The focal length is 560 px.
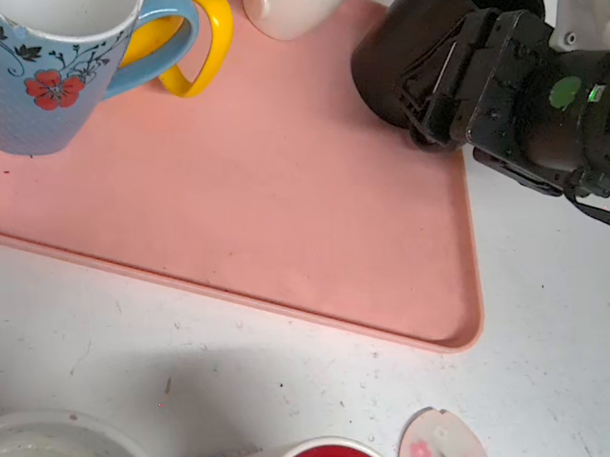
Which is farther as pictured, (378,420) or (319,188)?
(319,188)

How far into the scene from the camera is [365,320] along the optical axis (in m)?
0.368

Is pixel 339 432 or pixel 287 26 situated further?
pixel 287 26

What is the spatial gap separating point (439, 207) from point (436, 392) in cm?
13.0

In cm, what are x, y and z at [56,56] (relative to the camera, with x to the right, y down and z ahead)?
(-10.1, -6.6, 21.7)

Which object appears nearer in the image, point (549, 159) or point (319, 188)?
point (549, 159)

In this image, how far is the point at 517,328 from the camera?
0.439 meters

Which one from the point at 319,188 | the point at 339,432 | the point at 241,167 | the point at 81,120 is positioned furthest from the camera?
the point at 319,188

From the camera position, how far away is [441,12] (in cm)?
39.3

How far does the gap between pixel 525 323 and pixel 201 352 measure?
0.252 metres

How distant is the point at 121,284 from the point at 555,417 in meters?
0.306

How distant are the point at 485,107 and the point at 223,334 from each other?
0.589ft

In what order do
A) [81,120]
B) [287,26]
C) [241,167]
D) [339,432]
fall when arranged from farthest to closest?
[287,26], [241,167], [339,432], [81,120]

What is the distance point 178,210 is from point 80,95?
0.099 m

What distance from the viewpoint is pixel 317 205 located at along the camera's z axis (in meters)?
0.387

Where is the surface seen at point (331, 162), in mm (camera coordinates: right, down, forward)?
(14, -41, 410)

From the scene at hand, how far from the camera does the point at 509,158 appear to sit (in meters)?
0.348

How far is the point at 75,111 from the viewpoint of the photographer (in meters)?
0.256

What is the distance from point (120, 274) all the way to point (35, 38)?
12.6 cm

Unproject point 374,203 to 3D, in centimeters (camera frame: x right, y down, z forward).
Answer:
(4.3, -1.5, 41.5)

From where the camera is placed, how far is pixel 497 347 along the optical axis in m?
0.421

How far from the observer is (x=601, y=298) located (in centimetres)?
50.0

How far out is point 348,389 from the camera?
13.53 inches
